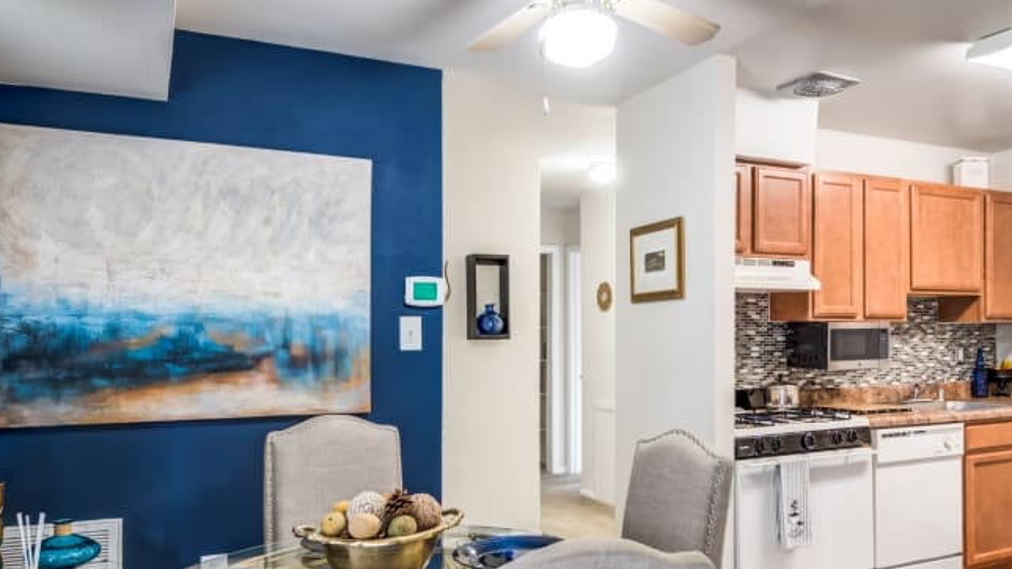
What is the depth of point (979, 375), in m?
5.469
